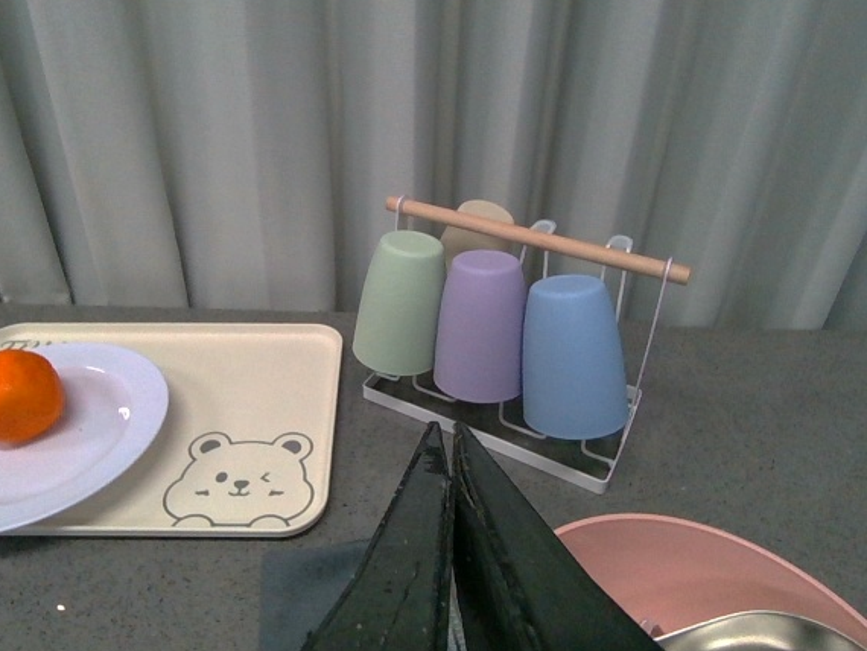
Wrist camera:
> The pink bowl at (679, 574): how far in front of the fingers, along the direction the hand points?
14.1 cm
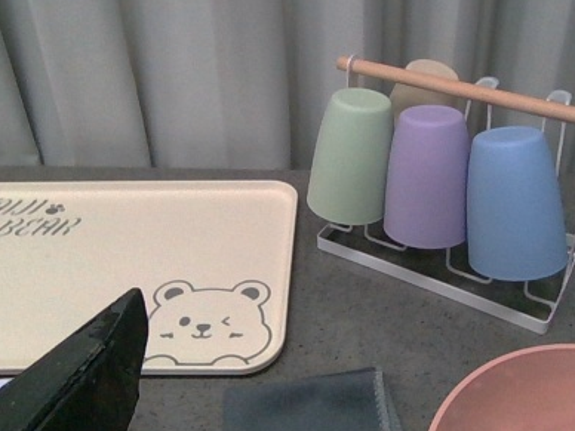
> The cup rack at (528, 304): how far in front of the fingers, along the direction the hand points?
30.6 cm
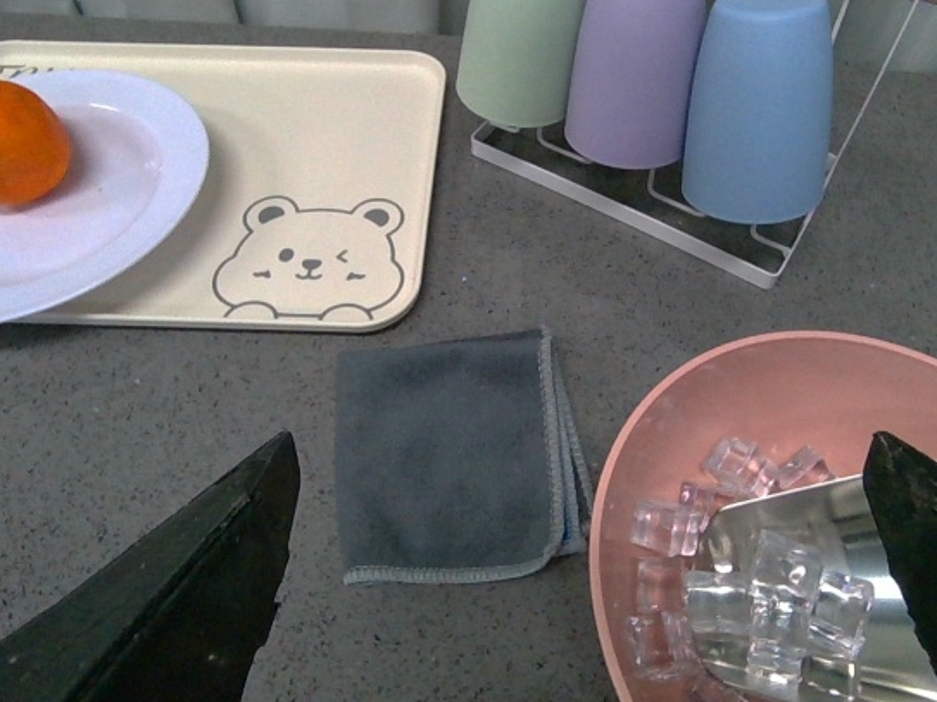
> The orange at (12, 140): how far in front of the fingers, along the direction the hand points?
32.0 cm
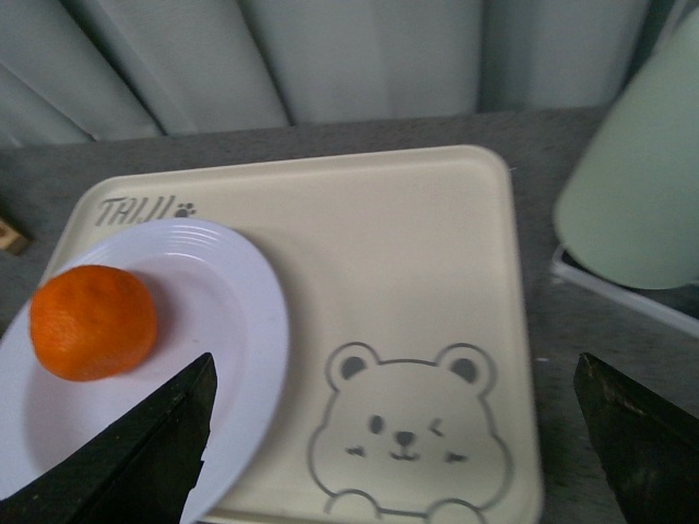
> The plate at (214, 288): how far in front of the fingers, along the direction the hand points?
20.1 cm
